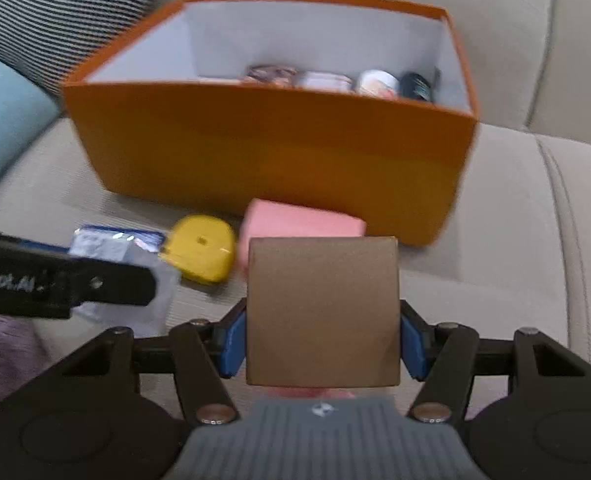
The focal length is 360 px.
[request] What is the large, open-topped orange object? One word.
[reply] Box
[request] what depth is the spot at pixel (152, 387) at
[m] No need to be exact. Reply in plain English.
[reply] The camera is separated from the spot at pixel (152, 387) by 0.20 metres.
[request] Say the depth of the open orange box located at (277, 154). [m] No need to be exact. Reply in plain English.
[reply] Relative to the camera, the open orange box located at (277, 154) sits at a depth of 0.23 metres.
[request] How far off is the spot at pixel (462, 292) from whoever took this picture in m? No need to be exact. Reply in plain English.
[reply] The distance between the lens and the spot at pixel (462, 292) is 0.25 metres.
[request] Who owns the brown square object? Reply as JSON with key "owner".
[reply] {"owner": "can't tell from the photo"}
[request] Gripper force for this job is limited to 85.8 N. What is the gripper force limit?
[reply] 85.8 N
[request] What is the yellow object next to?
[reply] The yellow object is next to a pink block.
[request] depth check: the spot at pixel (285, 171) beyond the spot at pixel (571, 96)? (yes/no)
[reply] no
